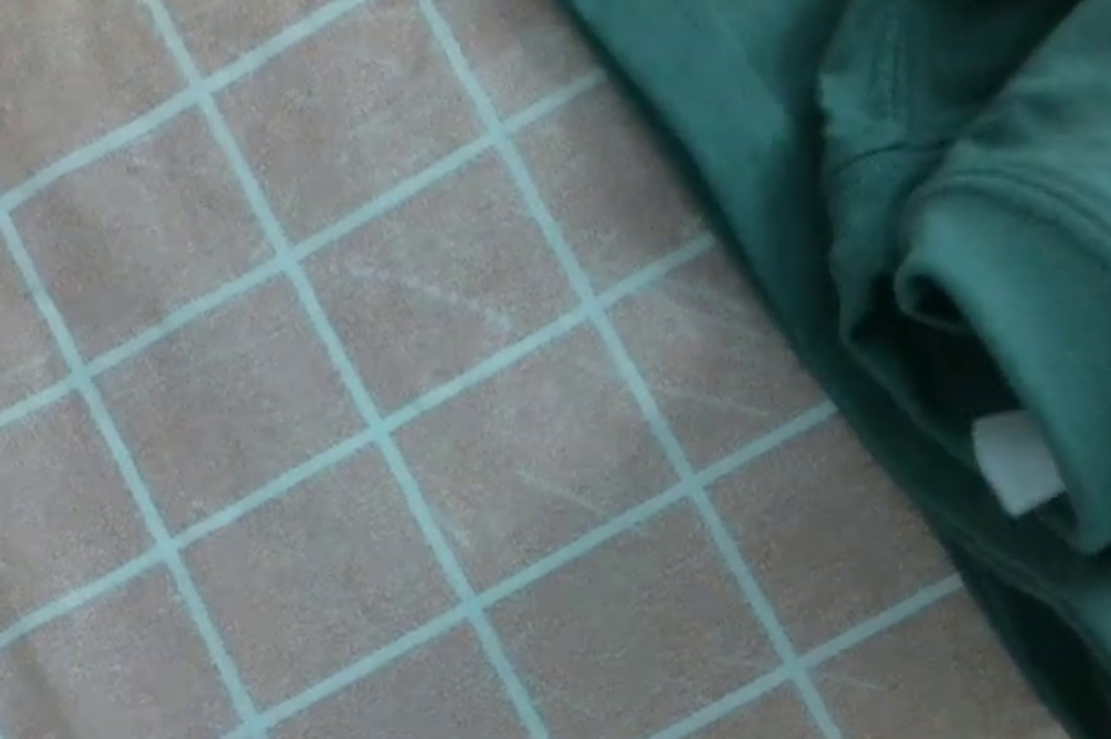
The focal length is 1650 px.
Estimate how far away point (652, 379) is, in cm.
31.7
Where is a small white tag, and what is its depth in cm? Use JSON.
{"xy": [1020, 463], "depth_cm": 26.7}
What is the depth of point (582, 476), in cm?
31.7
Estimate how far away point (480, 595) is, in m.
0.32
